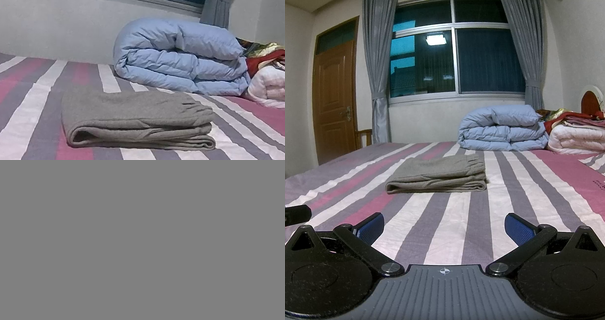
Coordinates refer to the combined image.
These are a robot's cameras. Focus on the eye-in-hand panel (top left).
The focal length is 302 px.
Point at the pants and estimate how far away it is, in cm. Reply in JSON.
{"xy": [138, 122], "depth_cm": 50.1}
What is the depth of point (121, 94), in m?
0.66
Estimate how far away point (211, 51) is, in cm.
112.7
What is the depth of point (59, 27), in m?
1.85
